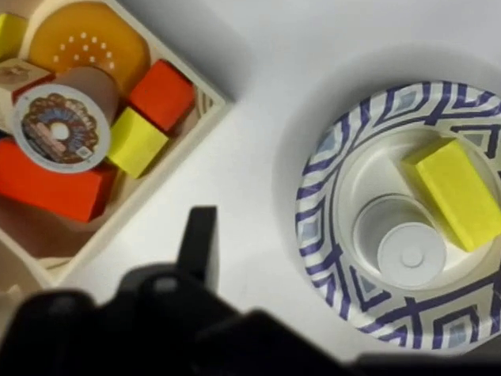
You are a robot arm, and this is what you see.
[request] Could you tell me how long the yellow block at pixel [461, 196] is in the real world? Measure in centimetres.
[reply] I'd guess 6 cm.
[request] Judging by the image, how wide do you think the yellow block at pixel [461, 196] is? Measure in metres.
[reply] Something like 0.03 m.
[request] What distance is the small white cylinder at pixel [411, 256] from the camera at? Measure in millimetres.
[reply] I'd estimate 311 mm.
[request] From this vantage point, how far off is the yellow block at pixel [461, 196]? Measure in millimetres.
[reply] 321 mm from the camera.
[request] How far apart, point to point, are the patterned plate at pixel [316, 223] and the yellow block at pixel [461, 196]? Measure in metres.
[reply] About 0.08 m, straight-line.
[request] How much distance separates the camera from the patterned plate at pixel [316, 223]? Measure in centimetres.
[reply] Maybe 32 cm.
